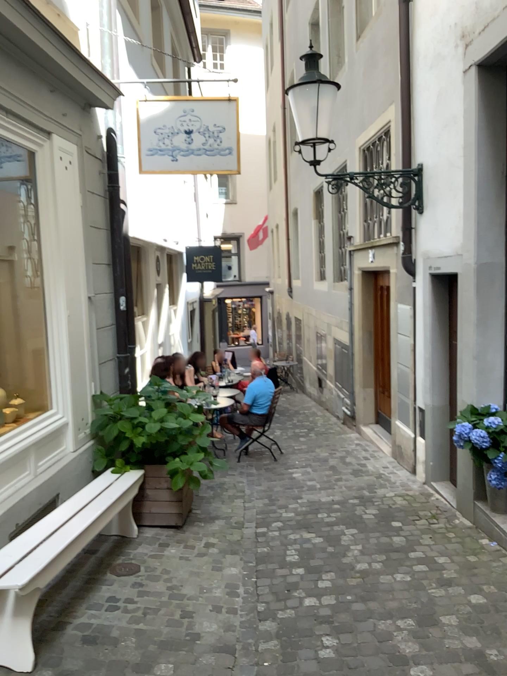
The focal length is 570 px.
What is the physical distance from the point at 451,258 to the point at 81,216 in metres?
2.90

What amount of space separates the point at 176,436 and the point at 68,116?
2.57 m

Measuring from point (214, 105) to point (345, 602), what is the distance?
3761mm

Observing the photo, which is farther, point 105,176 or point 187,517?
point 105,176

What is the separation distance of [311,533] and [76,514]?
72.0 inches

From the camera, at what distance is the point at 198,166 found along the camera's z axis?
4668 mm

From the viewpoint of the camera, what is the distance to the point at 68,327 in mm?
4152

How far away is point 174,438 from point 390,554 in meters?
1.89

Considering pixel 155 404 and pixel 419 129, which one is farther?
pixel 419 129

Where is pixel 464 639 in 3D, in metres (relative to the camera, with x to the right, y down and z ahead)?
(1.02, 1.47, 2.74)

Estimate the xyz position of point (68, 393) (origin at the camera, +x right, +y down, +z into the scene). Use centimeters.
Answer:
(-137, 42, 417)

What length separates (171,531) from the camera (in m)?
4.35

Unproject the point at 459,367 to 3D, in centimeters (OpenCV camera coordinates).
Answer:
(158, 24, 438)

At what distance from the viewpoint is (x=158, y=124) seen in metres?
4.62

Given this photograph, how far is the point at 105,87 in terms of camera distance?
424 cm

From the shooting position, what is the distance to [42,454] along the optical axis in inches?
147

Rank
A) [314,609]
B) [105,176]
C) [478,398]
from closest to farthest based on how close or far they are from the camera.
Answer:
[314,609] < [478,398] < [105,176]

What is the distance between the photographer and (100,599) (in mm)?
3242

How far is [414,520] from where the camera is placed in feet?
14.4

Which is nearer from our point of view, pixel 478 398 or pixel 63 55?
pixel 63 55

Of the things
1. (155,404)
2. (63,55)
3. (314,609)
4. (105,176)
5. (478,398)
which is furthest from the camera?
(105,176)

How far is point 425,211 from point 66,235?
297 cm

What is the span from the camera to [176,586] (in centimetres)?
345
